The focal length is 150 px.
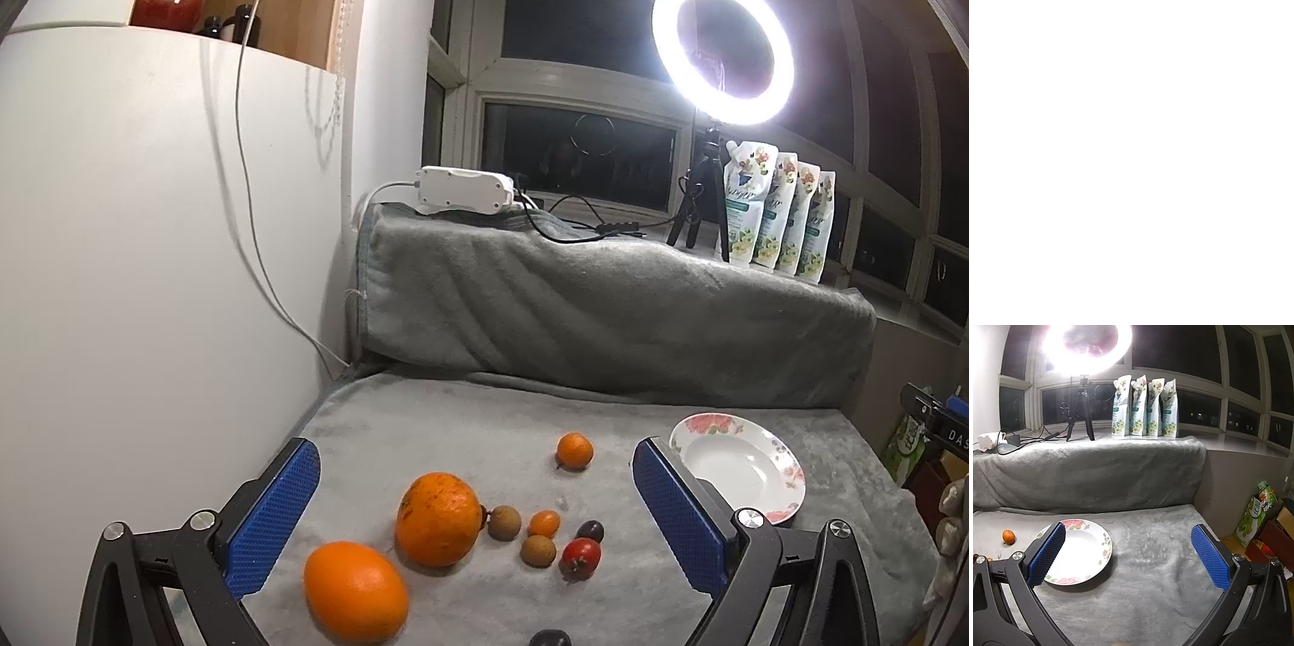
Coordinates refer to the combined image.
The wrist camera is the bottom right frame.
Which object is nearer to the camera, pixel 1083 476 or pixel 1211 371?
pixel 1083 476

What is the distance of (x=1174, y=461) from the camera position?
1.304ft

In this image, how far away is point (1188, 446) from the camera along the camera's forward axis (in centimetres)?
39.4

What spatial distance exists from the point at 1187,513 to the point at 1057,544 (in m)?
0.393

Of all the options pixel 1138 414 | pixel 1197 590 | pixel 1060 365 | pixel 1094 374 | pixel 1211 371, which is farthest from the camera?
pixel 1211 371

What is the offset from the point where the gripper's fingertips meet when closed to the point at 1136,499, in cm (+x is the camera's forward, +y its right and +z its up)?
(29.9, 1.3, -0.6)

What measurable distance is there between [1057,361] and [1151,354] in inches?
35.37

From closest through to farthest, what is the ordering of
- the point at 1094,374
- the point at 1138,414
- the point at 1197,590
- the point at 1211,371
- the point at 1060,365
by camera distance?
the point at 1197,590 < the point at 1060,365 < the point at 1138,414 < the point at 1094,374 < the point at 1211,371

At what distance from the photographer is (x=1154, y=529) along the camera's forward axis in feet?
1.217

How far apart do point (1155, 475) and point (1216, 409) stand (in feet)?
3.966

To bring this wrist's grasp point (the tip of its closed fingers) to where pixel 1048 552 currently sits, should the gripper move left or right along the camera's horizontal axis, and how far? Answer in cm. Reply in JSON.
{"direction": "left", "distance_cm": 4.9}

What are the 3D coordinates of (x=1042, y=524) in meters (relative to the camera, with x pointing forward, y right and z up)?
(0.360, -0.252, -0.110)

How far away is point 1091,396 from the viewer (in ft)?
3.127

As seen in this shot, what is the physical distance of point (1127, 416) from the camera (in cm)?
49.0

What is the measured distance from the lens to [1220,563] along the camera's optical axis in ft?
0.224

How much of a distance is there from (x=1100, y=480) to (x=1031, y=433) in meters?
0.851

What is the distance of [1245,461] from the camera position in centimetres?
45.2

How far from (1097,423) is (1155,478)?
82.8 cm

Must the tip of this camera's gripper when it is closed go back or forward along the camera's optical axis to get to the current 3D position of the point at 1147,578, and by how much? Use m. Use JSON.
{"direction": "forward", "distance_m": 0.117}

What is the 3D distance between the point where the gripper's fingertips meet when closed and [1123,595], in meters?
0.178

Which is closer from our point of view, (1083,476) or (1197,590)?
(1197,590)

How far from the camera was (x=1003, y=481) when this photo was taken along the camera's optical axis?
0.325m

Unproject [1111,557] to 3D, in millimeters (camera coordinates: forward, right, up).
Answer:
(291, -44, -152)

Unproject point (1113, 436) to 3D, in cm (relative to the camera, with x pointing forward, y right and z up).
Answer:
(51.9, -6.9, 17.3)

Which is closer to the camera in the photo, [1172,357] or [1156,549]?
[1156,549]

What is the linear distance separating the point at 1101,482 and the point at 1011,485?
10.88 inches

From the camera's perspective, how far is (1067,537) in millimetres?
323
